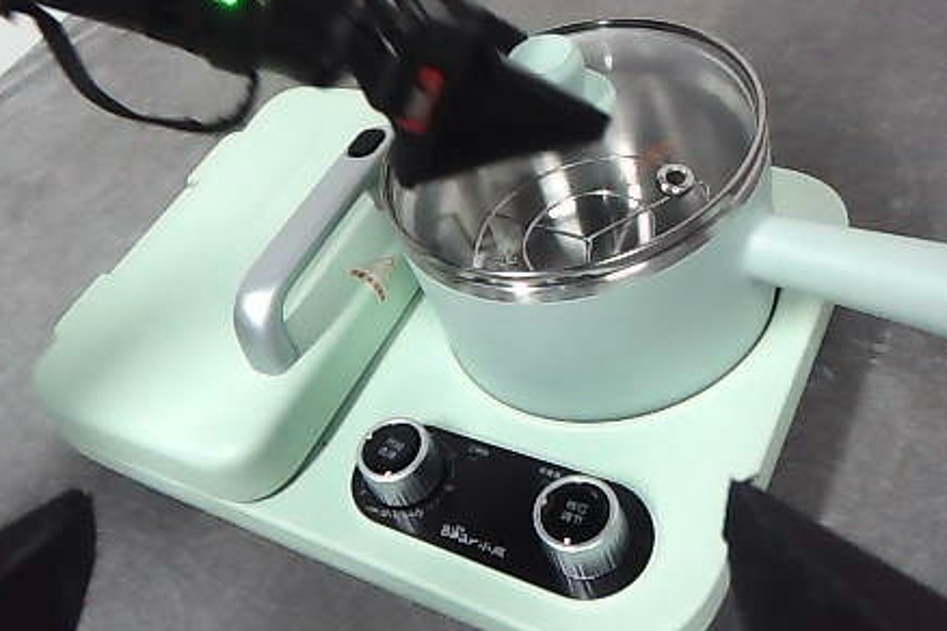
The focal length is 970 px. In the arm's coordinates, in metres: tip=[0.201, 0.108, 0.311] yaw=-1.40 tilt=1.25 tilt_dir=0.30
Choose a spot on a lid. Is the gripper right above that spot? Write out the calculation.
Lid: pixel (649, 126)
Where the gripper would land: below the image
Gap right in the image ≈ 0.054 m
Gap up in the image ≈ 0.273 m
Image right, in the arm's axes = (cos(yaw), sin(yaw)) = (cos(-1.40), sin(-1.40)) = (0.170, -0.985)
Image up, in the arm's axes = (-sin(yaw), cos(yaw)) = (0.985, 0.170)
Move = gap right · image right + gap up · image up = 0.054 · (0.170, -0.985) + 0.273 · (0.985, 0.170) = (0.278, -0.007) m
Target = tip + move = (0.201, 0.108) + (0.278, -0.007) = (0.479, 0.101) m
Length of the move = √(0.278² + (-0.007)²) = 0.278 m
Lined up (within 0.02 m)? 0.278 ≥ 0.02, so no
